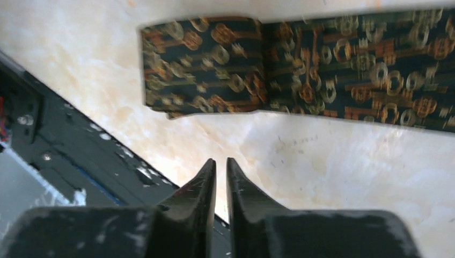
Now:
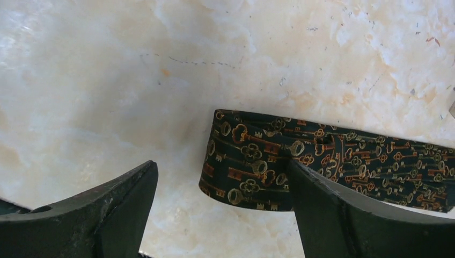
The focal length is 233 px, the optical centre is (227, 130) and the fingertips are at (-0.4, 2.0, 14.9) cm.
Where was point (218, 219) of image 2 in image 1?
[188, 133]
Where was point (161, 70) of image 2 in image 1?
[128, 2]
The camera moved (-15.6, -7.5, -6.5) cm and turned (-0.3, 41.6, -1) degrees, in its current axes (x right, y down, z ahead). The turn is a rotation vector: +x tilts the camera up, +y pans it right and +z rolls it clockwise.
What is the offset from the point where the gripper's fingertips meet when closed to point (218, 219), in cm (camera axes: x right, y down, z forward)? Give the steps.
Match in image 1: (188, 133)
Lens distortion: small
Without the rotation = (188, 133) rotated by (0.3, -41.6, 1) degrees = (-62, 130)
Disparity in x = -62 - 218 = -280 px
Pixels from centre = -62 - 227 = -289 px
Depth = (focal length * move right - pixels from centre * move ahead) / disparity = (233 * (-15.6) - (-289) * (-6.5)) / (-280) = (-3634.8 - 1878.5) / (-280) = -5513.3 / (-280) = 19.7 cm
Right of the camera = (x - centre x) * depth / focal length = (218 - 227) * 19.7 / 233 = -0.8 cm
Down from the camera = (y - centre y) * depth / focal length = (219 - 130) * 19.7 / 233 = 7.5 cm
Offset = (right, down, depth) - fingertips = (-0.8, 7.5, 19.7) - (-0.4, 2.0, 14.9) = (-0.4, 5.5, 4.8) cm
Is that point where the fingertips would close? no
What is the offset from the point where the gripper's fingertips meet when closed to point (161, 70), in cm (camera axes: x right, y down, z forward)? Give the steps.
Match in image 1: (128, 2)
Lens distortion: small
Without the rotation = (128, 2) rotated by (0.3, -41.6, 1) degrees = (-258, -153)
Disparity in x = -258 - 161 = -419 px
Pixels from centre = -258 - 227 = -485 px
Depth = (focal length * move right - pixels from centre * move ahead) / disparity = (233 * (-15.6) - (-485) * (-6.5)) / (-419) = (-3634.8 - 3152.5) / (-419) = -6787.3 / (-419) = 16.2 cm
Right of the camera = (x - centre x) * depth / focal length = (161 - 227) * 16.2 / 233 = -4.6 cm
Down from the camera = (y - centre y) * depth / focal length = (70 - 130) * 16.2 / 233 = -4.2 cm
Offset = (right, down, depth) - fingertips = (-4.6, -4.2, 16.2) - (-0.4, 2.0, 14.9) = (-4.2, -6.2, 1.3) cm
Is that point where the fingertips would close? no
